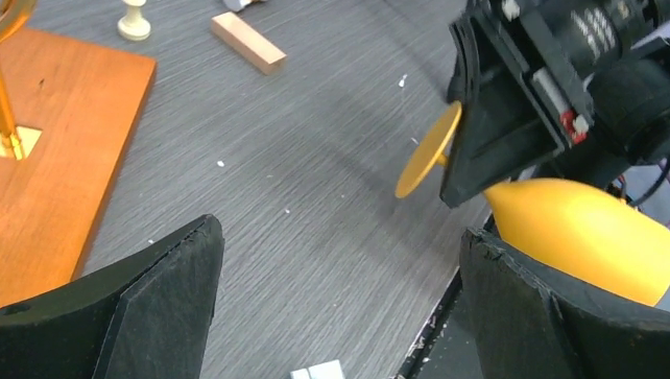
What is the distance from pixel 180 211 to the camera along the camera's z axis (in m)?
0.310

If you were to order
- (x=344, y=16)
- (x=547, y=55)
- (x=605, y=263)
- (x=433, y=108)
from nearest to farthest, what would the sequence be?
(x=547, y=55)
(x=605, y=263)
(x=433, y=108)
(x=344, y=16)

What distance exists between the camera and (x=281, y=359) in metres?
0.273

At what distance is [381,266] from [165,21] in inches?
11.85

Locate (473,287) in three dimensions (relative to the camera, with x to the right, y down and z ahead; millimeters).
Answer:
(41, 29, 131)

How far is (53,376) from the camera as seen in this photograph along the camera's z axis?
6.4 centimetres

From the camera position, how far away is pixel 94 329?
0.074 m

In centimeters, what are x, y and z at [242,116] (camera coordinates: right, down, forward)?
(-7.7, -6.1, 38.1)

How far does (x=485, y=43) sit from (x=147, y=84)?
243mm

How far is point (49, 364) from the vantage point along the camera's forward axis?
2.49 inches

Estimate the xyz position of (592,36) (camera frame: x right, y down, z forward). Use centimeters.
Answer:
(14.5, -8.6, 24.5)

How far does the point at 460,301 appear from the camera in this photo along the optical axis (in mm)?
338

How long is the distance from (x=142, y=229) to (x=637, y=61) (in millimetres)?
409

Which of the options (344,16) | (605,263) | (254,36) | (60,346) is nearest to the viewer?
(60,346)

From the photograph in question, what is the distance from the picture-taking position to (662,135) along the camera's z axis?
353mm

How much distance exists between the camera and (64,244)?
25.3 centimetres

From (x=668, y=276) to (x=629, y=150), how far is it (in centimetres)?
15.9

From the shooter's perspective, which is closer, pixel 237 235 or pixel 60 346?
pixel 60 346

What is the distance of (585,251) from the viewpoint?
26.7 cm

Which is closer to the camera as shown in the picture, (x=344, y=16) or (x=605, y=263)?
(x=605, y=263)

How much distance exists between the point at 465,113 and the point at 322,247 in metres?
0.137

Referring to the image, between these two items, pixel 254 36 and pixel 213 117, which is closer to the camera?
pixel 213 117
